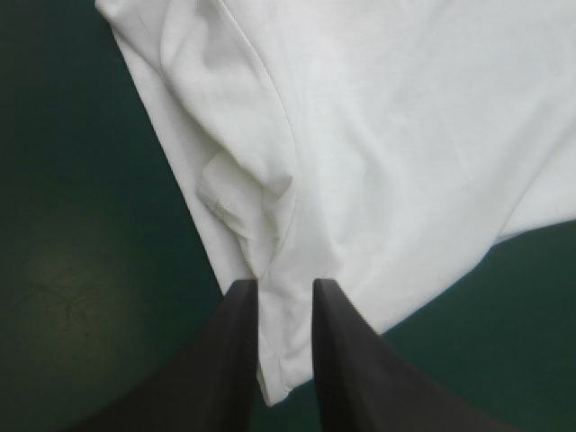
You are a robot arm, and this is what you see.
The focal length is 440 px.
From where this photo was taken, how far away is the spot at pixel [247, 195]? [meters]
Close to 0.240m.
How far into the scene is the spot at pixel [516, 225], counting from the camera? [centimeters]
That's 27.3cm.
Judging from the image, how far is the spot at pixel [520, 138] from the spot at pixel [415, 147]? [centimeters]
6.5cm or so.
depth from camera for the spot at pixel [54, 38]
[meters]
Estimated at 0.245m.
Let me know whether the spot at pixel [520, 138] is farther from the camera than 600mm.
no
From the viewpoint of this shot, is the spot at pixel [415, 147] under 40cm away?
yes
